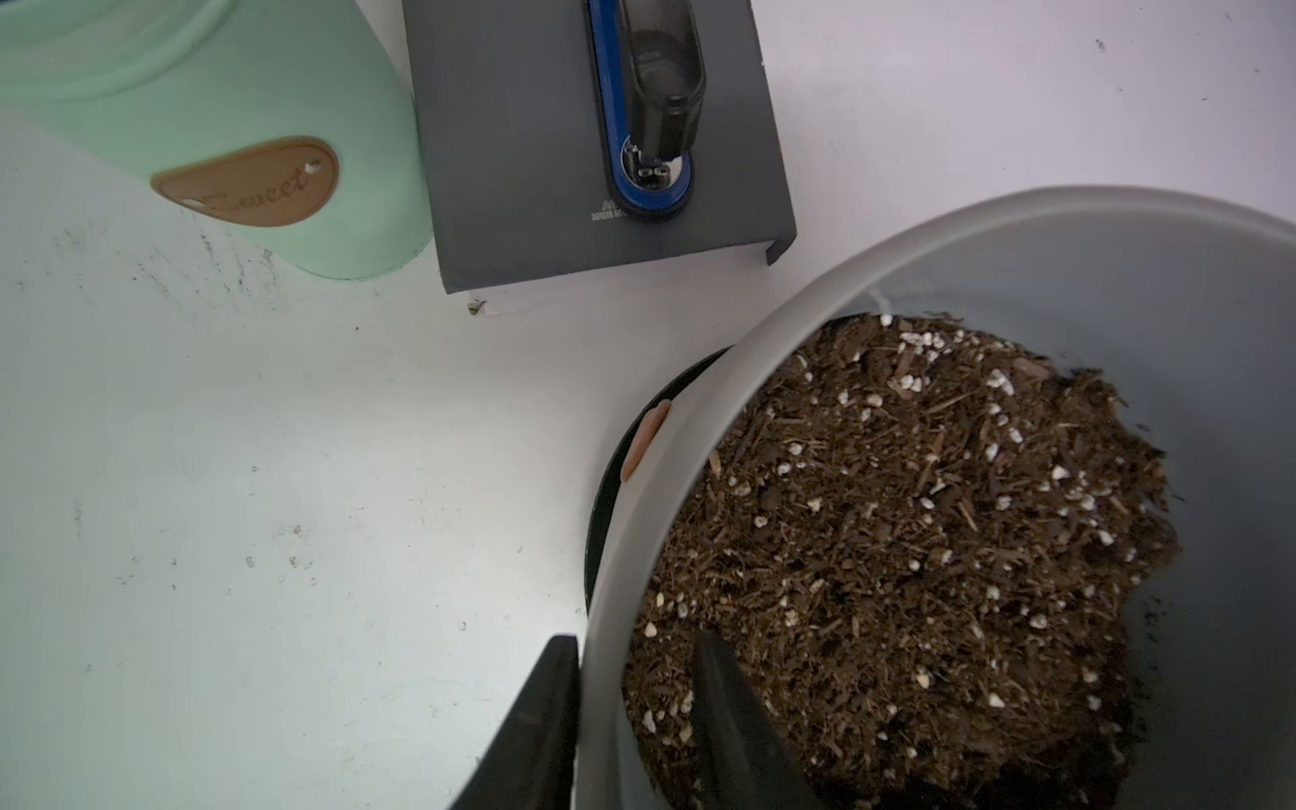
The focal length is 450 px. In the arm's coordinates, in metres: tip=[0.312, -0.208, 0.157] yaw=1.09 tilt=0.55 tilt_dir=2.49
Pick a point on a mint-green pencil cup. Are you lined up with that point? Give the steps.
Mint-green pencil cup: at (210, 140)
Spot straight below the gripper: (612, 520)
Gap right in the picture ≈ -0.130 m
Gap up in the picture ≈ 0.130 m
Picture right, in the arm's axes = (cos(yaw), sin(yaw)) = (cos(1.09), sin(1.09)) = (0.462, 0.887)
Picture up, in the arm's axes = (-sin(yaw), cos(yaw)) = (-0.887, 0.462)
Move = gap right · picture right + gap up · picture up = -0.130 · (0.462, 0.887) + 0.130 · (-0.887, 0.462) = (-0.175, -0.055) m
New position = tip + move = (0.312, -0.208) + (-0.175, -0.055) = (0.137, -0.263) m
Length of the move = √((-0.175)² + (-0.055)²) = 0.183 m
Lined up (within 0.02 m)? 0.183 ≥ 0.02, so no
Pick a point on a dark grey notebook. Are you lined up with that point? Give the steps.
Dark grey notebook: at (504, 140)
Spot straight below the gripper: (612, 520)
Gap right in the picture ≈ -0.054 m
Gap up in the picture ≈ 0.176 m
Picture right, in the arm's axes = (cos(yaw), sin(yaw)) = (cos(1.09), sin(1.09)) = (0.462, 0.887)
Picture up, in the arm's axes = (-sin(yaw), cos(yaw)) = (-0.887, 0.462)
Move = gap right · picture right + gap up · picture up = -0.054 · (0.462, 0.887) + 0.176 · (-0.887, 0.462) = (-0.181, 0.033) m
New position = tip + move = (0.312, -0.208) + (-0.181, 0.033) = (0.131, -0.175) m
Length of the move = √((-0.181)² + 0.033²) = 0.184 m
Lined up (within 0.02 m)? 0.184 ≥ 0.02, so no
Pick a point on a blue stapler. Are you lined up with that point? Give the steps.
Blue stapler: at (649, 106)
Spot straight below the gripper: (612, 520)
Gap right in the picture ≈ 0.009 m
Gap up in the picture ≈ 0.157 m
Picture right, in the arm's axes = (cos(yaw), sin(yaw)) = (cos(1.09), sin(1.09)) = (0.462, 0.887)
Picture up, in the arm's axes = (-sin(yaw), cos(yaw)) = (-0.887, 0.462)
Move = gap right · picture right + gap up · picture up = 0.009 · (0.462, 0.887) + 0.157 · (-0.887, 0.462) = (-0.135, 0.081) m
New position = tip + move = (0.312, -0.208) + (-0.135, 0.081) = (0.177, -0.127) m
Length of the move = √((-0.135)² + 0.081²) = 0.157 m
Lined up (within 0.02 m)? 0.157 ≥ 0.02, so no
